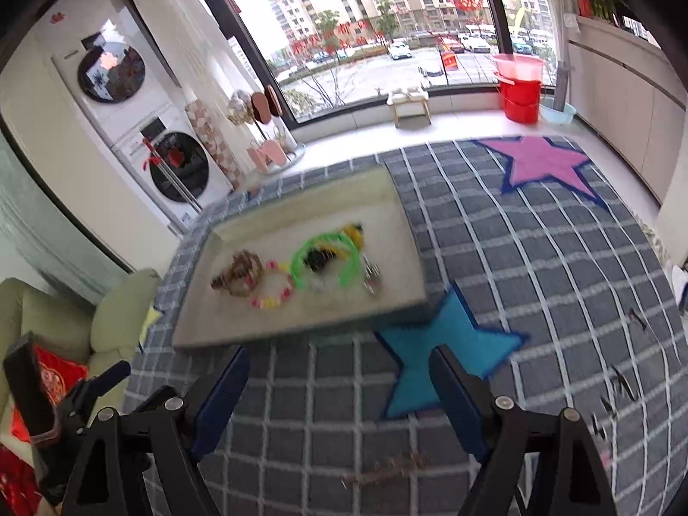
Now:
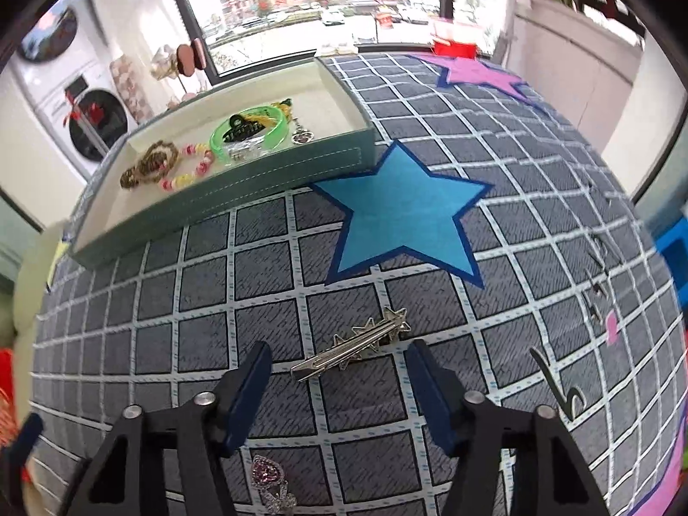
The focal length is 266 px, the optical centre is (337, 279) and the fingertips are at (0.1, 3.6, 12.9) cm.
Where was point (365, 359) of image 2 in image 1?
[393, 479]
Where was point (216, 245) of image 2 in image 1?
[299, 373]
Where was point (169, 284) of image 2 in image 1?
[261, 395]
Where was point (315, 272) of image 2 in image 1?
[370, 412]
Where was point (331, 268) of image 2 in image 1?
[382, 411]
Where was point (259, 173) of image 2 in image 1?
[335, 322]
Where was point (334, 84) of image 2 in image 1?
[402, 212]
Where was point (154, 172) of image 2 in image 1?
[242, 282]
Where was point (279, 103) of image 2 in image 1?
[352, 228]
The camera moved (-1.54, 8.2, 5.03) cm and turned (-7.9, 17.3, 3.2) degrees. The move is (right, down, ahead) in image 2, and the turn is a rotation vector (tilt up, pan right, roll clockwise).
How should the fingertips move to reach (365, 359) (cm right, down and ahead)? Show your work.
Match in image 1: (393, 479)
Lens distortion: too large to triangulate
Depth by eye: about 12.5 cm
Right of the camera = (x - centre x) * depth / focal length = (365 - 337) * 12.5 / 266 = 1.3 cm
Down from the camera = (y - centre y) * depth / focal length = (359 - 279) * 12.5 / 266 = 3.8 cm
From the fingertips = (right, down, depth) - fingertips = (1.3, 3.8, 12.5) - (0.1, 3.6, 12.9) = (1.2, 0.2, -0.4) cm
Between the fingers? yes
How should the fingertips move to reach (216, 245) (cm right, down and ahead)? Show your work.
Match in image 1: (299, 373)
Lens distortion: too large to triangulate
Depth by eye: about 16.8 cm
Right of the camera: about -8.3 cm
Down from the camera: about -2.3 cm
From the fingertips = (right, down, depth) - fingertips = (-8.3, -2.3, 16.8) - (0.1, 3.6, 12.9) = (-8.4, -5.9, 3.9) cm
Between the fingers? no
